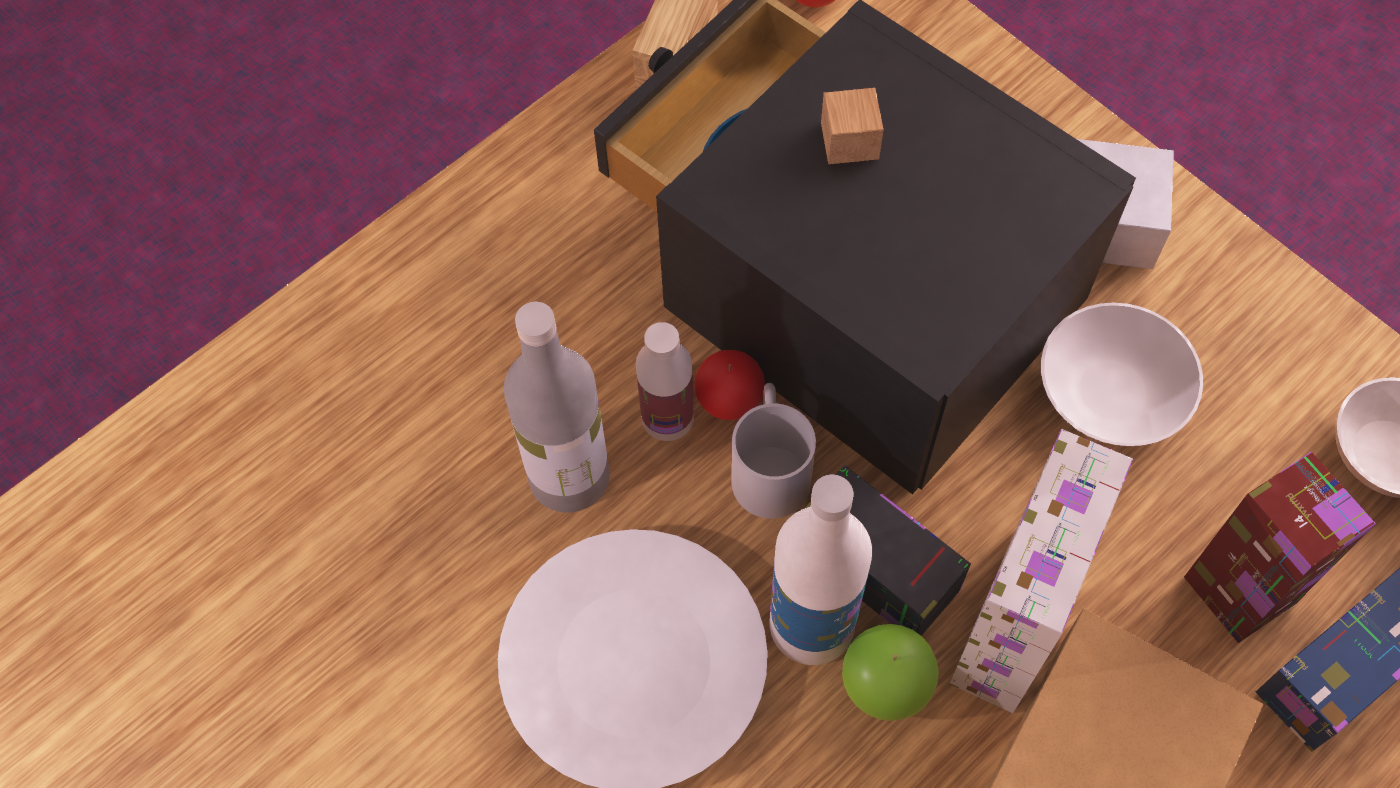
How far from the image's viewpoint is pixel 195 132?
2804mm

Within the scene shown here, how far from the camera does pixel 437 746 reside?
1378 mm

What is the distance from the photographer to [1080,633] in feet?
4.317

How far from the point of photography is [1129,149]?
1555mm

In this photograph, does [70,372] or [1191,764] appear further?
[70,372]

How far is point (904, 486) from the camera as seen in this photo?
4.837ft

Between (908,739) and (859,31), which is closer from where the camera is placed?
(908,739)

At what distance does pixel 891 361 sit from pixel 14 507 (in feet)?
2.700

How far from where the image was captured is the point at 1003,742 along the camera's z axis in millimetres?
1372

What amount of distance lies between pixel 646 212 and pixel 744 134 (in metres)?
0.223

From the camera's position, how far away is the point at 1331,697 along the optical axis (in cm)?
131.9

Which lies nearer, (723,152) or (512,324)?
(723,152)

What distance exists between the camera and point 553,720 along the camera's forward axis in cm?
137.5

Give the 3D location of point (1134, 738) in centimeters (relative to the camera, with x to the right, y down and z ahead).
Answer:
(34.8, 27.6, 127.7)

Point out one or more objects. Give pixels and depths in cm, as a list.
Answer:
- box [1041, 571]: 120.3 cm
- mug [772, 453]: 149.1 cm

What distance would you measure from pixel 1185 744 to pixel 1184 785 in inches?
1.30

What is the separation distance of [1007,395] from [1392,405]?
0.357 meters

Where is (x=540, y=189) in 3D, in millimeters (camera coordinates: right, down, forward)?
(-163, -209, 1629)
